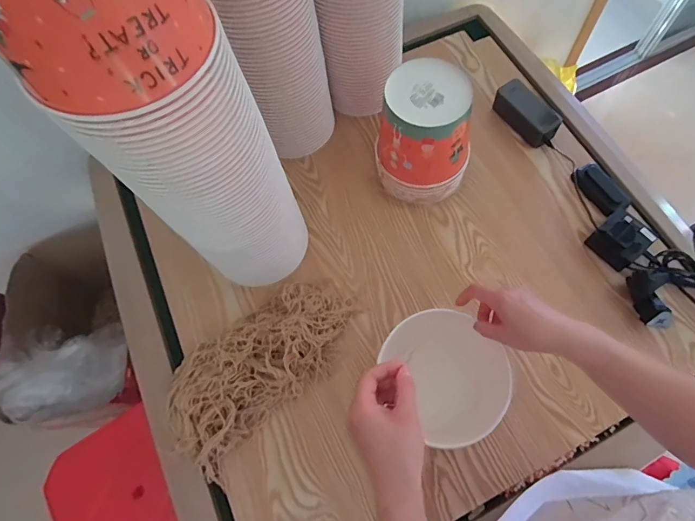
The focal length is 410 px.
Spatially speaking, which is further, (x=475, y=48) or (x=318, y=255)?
(x=475, y=48)

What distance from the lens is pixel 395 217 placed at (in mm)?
721

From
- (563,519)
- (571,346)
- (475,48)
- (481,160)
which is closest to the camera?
(563,519)

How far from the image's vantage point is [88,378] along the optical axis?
0.898 metres

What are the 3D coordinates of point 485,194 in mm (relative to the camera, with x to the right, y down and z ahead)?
(258, -122, 726)

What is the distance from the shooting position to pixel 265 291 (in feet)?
2.243

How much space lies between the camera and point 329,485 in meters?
0.576

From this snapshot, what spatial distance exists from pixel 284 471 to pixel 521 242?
521 mm

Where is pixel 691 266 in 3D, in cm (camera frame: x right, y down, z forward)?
(58.3, 1.1, 63.0)

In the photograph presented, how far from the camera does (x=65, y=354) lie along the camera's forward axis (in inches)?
37.14

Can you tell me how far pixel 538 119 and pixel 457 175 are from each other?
0.643ft

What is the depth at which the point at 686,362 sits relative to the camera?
57.8 centimetres

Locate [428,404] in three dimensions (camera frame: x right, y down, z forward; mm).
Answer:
(121, 213, 590)

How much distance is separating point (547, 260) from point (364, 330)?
33.3 centimetres

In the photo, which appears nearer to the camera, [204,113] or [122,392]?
[204,113]

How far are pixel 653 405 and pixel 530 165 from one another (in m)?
0.486

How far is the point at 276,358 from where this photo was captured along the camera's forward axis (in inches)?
24.27

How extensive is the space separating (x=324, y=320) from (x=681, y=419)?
0.444 m

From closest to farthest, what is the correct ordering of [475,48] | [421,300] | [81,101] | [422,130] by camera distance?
1. [81,101]
2. [422,130]
3. [421,300]
4. [475,48]

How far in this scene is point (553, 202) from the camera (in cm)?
69.9

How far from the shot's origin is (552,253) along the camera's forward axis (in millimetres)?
666

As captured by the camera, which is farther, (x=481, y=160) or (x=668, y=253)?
(x=481, y=160)

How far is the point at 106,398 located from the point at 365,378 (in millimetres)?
757
